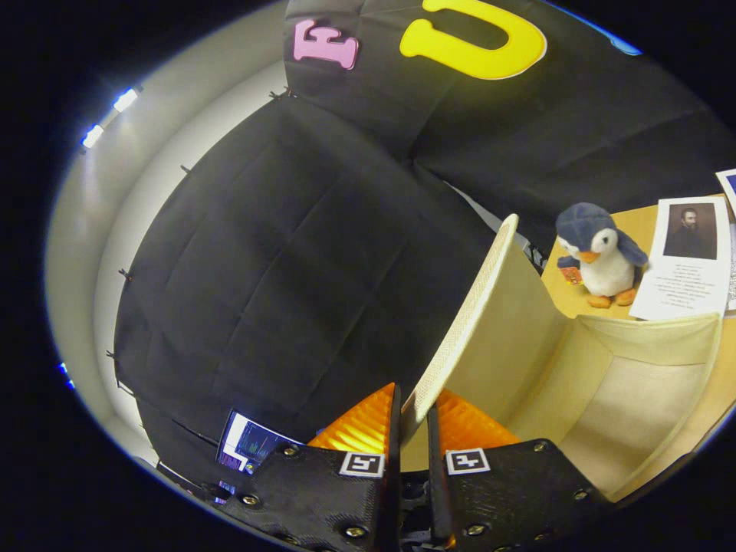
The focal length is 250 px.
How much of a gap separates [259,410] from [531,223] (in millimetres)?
1432

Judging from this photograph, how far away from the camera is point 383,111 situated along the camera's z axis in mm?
766

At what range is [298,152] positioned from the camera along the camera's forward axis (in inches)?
35.97

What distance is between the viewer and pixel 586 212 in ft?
0.81

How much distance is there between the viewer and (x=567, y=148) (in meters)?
0.40

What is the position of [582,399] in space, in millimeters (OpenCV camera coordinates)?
(280, 193, 205)

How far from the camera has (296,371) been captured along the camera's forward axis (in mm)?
897

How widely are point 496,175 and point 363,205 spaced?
0.51 meters

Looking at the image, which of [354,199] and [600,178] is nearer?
[600,178]

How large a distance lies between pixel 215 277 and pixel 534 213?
123.5cm

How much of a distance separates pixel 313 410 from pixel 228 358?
0.42 m

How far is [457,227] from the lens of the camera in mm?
972

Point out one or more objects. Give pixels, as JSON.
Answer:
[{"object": "beige fabric storage box", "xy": [649, 337]}, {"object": "cream woven fabric lid", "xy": [468, 307]}]

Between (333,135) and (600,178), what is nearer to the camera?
(600,178)

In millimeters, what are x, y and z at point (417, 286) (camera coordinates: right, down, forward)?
(190, 46, 957)

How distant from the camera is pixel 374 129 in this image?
0.92m

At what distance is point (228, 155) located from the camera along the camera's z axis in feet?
2.86
